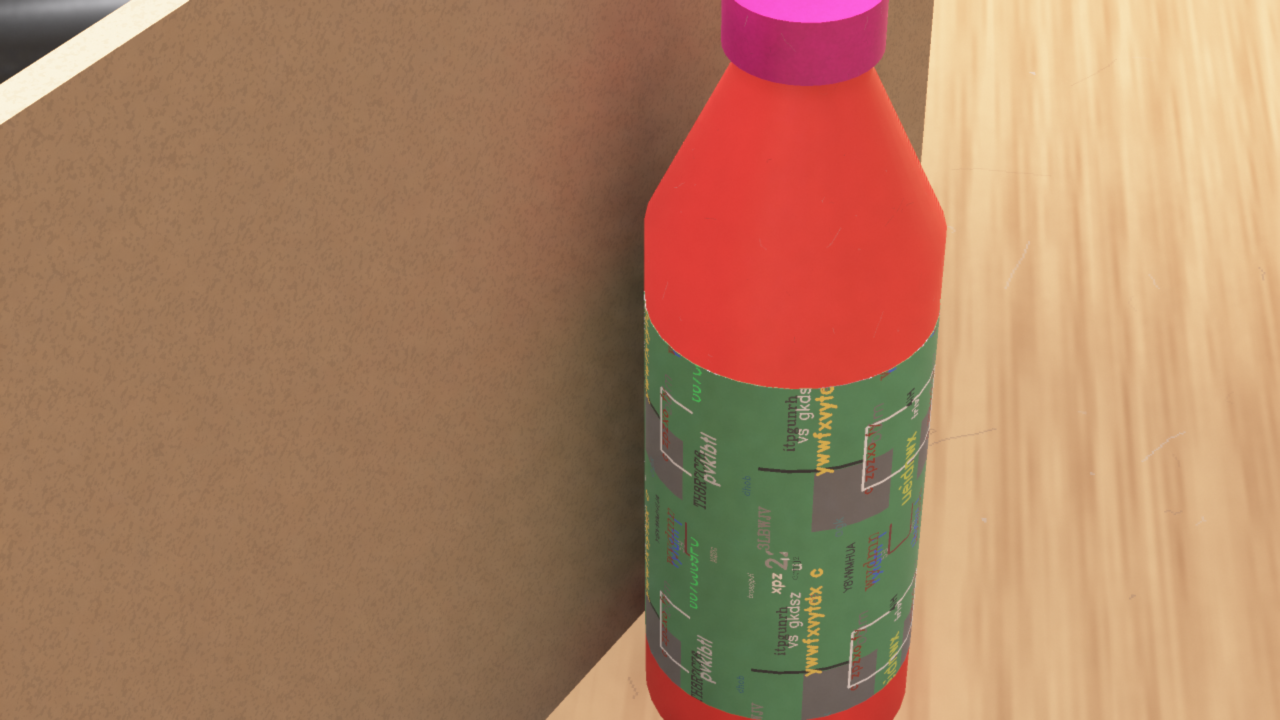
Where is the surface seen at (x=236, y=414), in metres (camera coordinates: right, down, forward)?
(-0.065, 0.009, 0.406)

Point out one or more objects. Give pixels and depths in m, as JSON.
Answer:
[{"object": "bottle", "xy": [788, 379], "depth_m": 0.471}]

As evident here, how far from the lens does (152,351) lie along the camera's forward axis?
0.381 metres

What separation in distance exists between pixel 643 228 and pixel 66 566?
16.5cm

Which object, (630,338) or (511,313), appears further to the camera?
(630,338)

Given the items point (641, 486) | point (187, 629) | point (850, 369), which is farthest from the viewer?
point (641, 486)

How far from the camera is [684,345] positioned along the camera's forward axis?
0.478 m

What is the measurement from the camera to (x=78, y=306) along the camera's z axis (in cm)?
36.2

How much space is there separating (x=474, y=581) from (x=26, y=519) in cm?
14.3

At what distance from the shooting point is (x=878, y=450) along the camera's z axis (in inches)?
19.23

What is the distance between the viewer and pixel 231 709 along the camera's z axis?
17.17 inches

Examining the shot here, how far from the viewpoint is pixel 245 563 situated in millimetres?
424

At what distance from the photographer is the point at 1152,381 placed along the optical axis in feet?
2.100

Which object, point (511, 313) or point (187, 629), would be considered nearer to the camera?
point (187, 629)

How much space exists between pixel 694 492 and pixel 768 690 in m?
0.052

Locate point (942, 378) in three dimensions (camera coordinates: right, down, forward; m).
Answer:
(0.077, 0.005, 0.641)

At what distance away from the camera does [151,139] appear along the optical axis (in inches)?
14.31
